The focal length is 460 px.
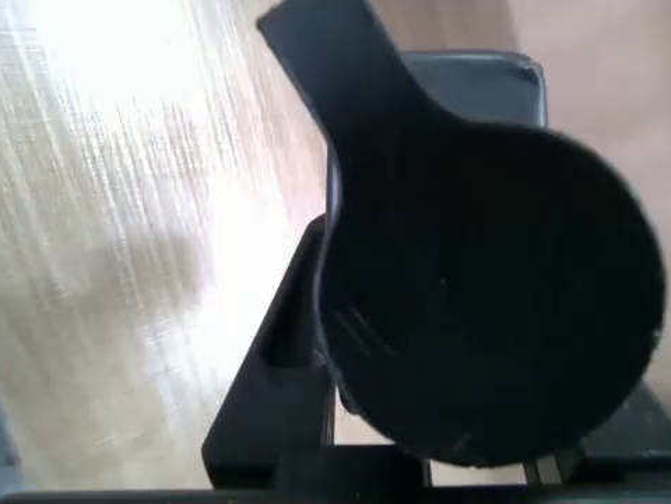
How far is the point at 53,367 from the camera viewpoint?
0.726 ft

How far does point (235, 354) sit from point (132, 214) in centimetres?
9.4

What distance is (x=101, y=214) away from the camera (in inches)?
9.23

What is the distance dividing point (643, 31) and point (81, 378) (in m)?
0.463

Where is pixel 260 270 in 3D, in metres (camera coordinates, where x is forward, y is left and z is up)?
(0.278, 0.044, -0.011)

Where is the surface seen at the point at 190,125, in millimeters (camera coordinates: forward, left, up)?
(262, 80, 71)

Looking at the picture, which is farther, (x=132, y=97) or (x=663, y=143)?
(x=663, y=143)

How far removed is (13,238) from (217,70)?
0.138 meters

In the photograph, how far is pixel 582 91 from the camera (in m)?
0.403

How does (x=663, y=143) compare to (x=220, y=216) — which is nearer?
(x=220, y=216)

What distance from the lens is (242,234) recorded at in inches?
10.76

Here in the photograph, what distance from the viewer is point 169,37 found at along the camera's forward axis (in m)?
0.259

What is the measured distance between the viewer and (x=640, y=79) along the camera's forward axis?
36.3 centimetres

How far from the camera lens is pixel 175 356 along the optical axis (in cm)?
24.8

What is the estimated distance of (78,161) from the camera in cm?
23.1

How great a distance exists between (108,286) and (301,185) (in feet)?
0.413

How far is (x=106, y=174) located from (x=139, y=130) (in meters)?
0.029

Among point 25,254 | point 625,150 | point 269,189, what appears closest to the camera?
point 25,254

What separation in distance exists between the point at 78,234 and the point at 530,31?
1.392 ft

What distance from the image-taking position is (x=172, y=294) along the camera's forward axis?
0.250 m

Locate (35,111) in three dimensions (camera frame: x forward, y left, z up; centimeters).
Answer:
(22.3, 14.0, 6.6)

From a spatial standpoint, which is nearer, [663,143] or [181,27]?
[181,27]

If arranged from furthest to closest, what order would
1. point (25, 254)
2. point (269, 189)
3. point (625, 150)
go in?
point (625, 150) → point (269, 189) → point (25, 254)
